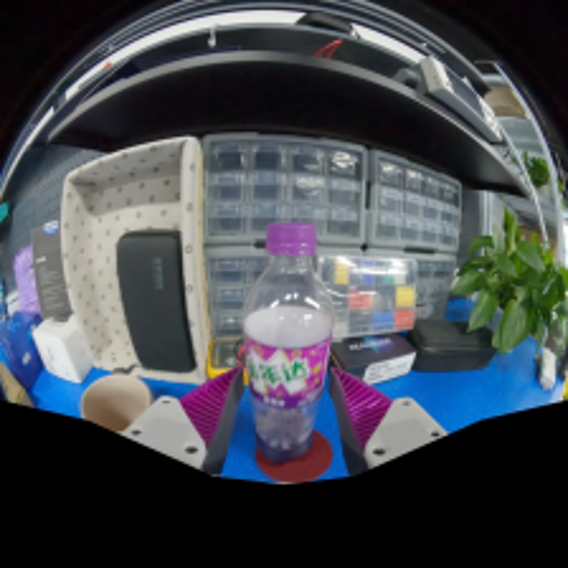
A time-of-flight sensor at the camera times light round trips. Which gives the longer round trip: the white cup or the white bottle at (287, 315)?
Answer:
the white cup
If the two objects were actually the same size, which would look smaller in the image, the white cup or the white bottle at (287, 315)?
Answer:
the white cup
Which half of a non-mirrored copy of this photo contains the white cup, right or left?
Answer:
left
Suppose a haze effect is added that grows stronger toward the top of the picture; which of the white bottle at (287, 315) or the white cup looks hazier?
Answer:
the white bottle
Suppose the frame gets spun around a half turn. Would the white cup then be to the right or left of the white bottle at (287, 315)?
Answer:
right
